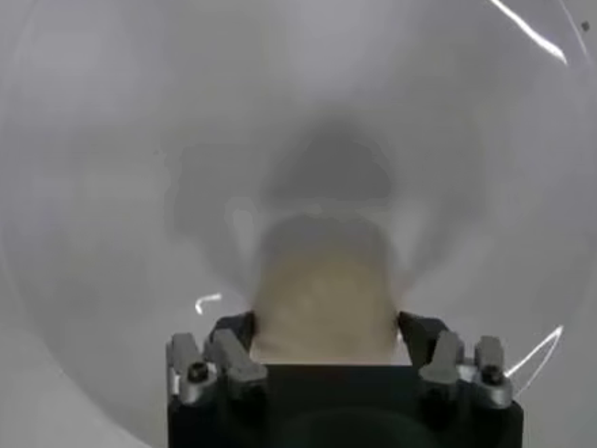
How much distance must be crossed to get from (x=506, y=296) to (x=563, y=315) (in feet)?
0.122

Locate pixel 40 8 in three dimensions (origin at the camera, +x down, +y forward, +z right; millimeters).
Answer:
(-112, 232, -135)

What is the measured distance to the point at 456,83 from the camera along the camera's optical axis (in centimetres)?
24.2

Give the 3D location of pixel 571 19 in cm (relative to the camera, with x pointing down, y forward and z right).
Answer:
(-11.7, 24.8, 15.7)

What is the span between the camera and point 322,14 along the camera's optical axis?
0.235 m

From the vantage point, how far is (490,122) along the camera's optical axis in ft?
0.800

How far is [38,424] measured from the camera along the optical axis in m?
0.250

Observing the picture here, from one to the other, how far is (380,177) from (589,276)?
0.134 meters

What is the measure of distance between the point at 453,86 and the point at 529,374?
17.2cm

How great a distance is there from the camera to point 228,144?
9.46 inches

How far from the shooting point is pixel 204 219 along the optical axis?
0.796ft

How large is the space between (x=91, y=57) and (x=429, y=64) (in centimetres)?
17.9

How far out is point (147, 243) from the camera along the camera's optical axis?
0.242 m

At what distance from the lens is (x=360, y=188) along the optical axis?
245mm

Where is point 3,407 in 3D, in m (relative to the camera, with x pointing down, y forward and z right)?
(0.101, 0.248, -0.163)

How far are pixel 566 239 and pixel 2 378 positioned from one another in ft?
1.056

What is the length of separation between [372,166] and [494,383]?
132mm

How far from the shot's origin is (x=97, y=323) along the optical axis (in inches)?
9.59
